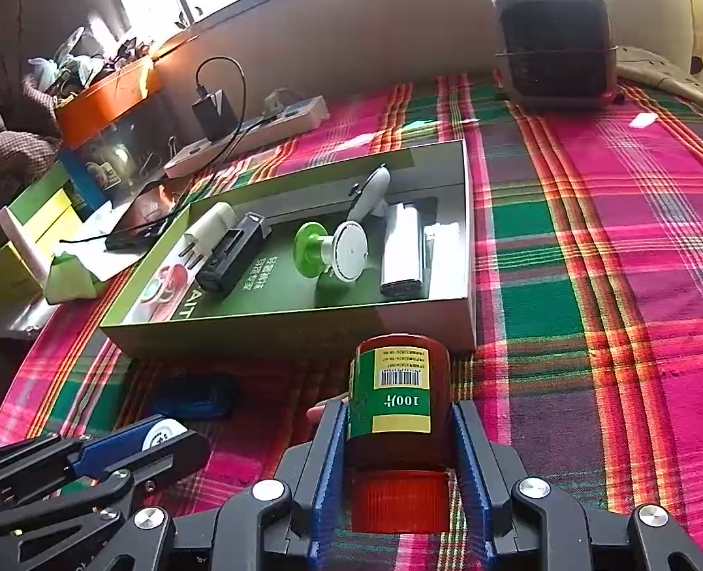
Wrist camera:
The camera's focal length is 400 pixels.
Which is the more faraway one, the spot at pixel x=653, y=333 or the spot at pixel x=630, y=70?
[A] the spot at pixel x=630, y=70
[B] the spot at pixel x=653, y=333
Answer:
[A] the spot at pixel x=630, y=70
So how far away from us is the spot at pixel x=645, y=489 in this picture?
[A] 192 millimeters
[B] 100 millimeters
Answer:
[B] 100 millimeters
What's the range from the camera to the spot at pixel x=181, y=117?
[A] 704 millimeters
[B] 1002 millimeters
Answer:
[A] 704 millimeters
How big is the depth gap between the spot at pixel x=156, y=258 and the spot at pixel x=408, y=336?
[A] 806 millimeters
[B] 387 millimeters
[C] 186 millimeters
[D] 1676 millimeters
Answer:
[C] 186 millimeters
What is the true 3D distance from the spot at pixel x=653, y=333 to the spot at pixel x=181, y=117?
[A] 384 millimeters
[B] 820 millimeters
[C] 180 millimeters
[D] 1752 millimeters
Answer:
[B] 820 millimeters
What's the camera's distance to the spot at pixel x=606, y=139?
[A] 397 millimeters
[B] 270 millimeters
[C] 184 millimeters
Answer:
[B] 270 millimeters
